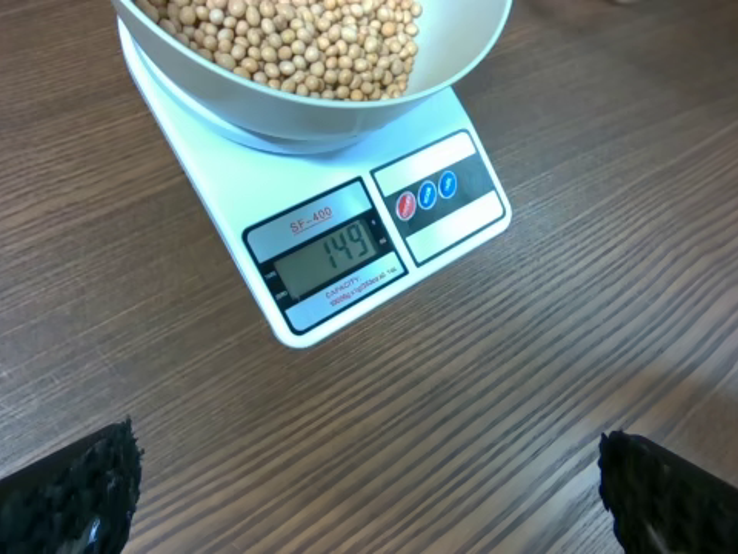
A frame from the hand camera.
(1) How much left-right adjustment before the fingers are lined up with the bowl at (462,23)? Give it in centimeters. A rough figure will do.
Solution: 4 centimetres right
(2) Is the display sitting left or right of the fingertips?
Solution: left
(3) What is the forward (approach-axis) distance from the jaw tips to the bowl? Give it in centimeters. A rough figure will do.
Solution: 18 centimetres
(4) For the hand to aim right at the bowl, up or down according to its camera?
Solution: up
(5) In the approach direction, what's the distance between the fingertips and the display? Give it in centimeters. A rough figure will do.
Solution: 16 centimetres
